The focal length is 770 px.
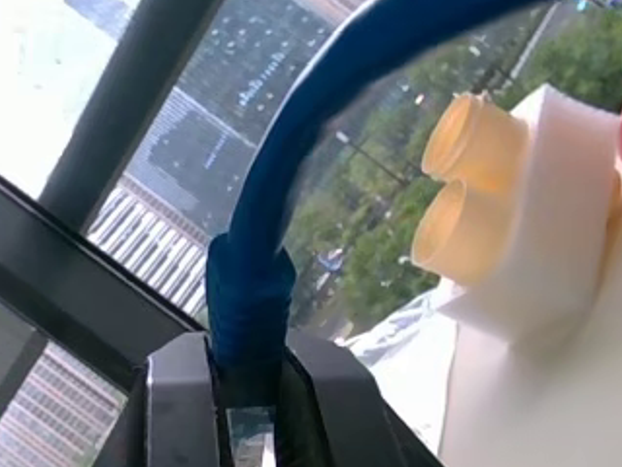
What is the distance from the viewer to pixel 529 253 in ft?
1.574

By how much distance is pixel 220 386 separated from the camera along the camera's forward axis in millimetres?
86

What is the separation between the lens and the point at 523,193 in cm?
49.7

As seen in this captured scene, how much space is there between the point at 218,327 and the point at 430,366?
0.509m

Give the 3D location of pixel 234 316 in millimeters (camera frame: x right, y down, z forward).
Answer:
(-8, 9, 82)

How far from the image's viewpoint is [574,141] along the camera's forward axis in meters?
0.501

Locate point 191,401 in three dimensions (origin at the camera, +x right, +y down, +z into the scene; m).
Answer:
(-0.012, 0.017, 0.077)

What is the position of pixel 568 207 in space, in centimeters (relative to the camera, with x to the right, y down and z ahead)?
(14.8, -1.4, 48.5)

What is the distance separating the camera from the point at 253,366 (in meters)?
0.087

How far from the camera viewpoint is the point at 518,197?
500mm

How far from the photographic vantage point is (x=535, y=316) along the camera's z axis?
47.5cm

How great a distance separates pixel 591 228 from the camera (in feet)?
1.580

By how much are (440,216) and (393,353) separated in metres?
0.172

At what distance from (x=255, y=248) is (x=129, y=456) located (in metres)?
0.024

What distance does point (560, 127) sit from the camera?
0.506 meters

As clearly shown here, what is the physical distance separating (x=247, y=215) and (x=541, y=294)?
42.2 cm
